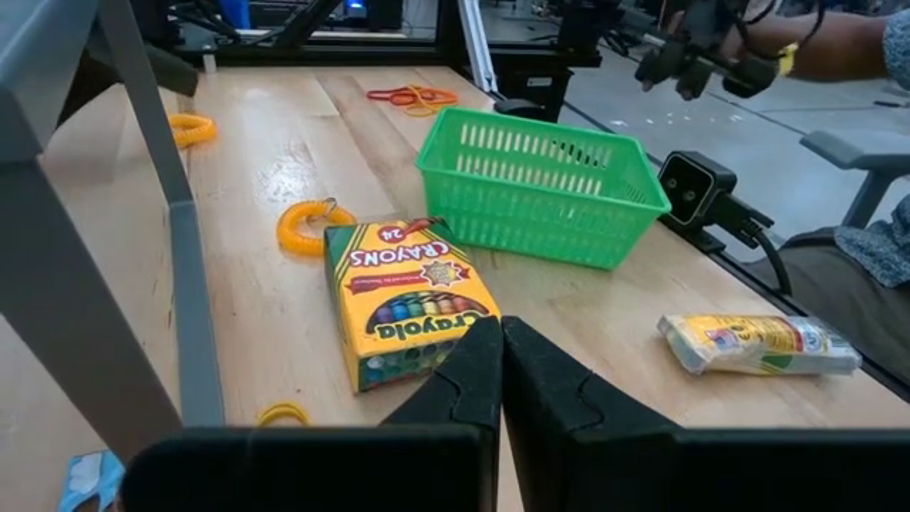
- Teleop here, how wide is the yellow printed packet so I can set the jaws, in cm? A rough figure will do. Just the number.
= 3
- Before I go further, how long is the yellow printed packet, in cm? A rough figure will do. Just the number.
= 10
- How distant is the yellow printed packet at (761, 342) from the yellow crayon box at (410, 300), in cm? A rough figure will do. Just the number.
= 18
